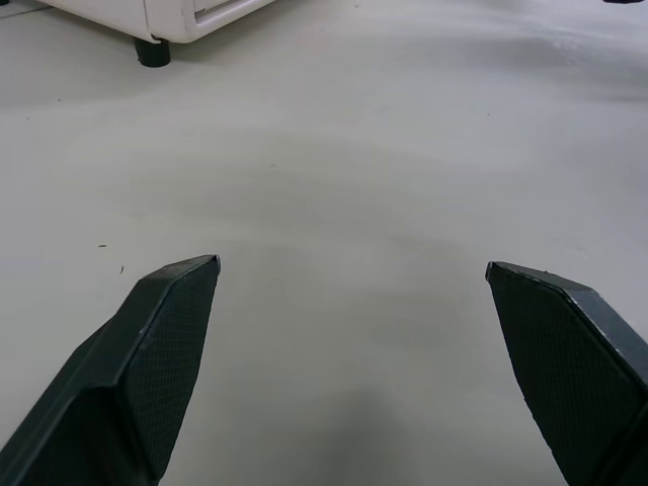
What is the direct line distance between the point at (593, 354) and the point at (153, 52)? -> approx 286mm
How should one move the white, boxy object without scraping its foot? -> Lift it rather than drag it.
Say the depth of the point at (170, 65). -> Maybe 267mm.
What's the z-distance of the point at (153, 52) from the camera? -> Roughly 256mm.
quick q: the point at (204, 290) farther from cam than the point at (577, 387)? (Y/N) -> Y.
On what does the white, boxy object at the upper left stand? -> The white, boxy object stands on the pale, smooth surface.
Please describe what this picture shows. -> The picture shows two dark gripper fingers over a mostly empty, pale surface, with part of a white, boxy object with a dark foot at the upper left and a small part of a dark object at the upper right edge.
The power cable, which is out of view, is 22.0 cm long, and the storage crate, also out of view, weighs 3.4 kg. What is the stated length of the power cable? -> 22.0 cm
